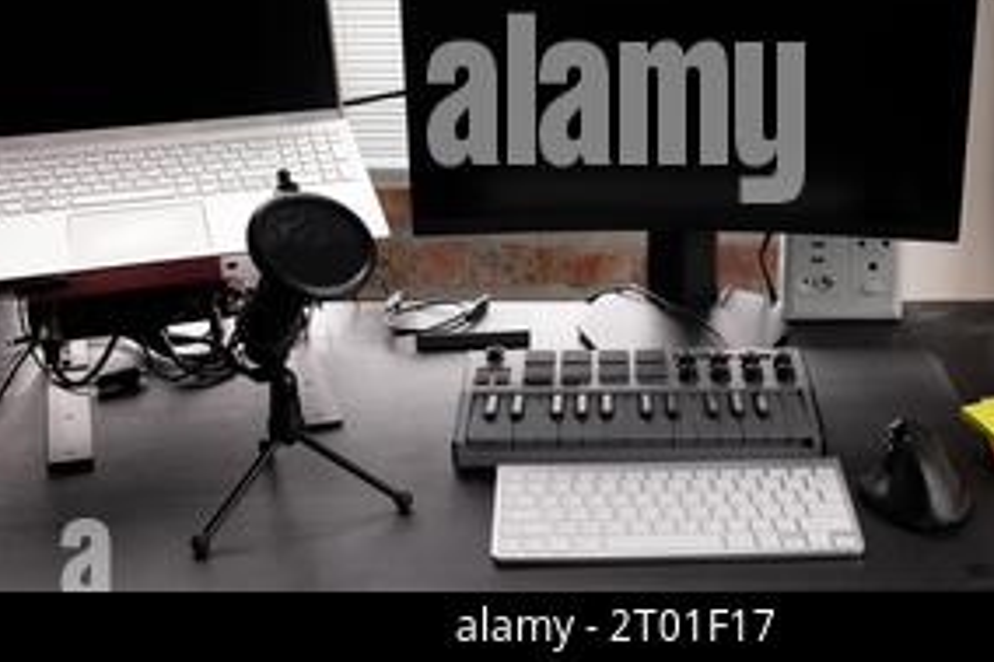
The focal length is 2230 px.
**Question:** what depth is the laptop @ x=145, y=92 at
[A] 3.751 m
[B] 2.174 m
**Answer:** B

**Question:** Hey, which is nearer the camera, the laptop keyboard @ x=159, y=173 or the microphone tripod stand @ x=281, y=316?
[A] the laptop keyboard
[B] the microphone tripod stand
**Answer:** B

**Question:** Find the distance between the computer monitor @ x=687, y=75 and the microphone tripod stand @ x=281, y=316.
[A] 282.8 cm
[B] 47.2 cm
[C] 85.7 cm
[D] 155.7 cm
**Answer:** B

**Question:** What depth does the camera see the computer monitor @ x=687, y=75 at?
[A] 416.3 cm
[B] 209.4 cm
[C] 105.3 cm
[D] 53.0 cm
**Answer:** B

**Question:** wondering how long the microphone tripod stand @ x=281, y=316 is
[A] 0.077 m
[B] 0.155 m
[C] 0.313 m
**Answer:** C

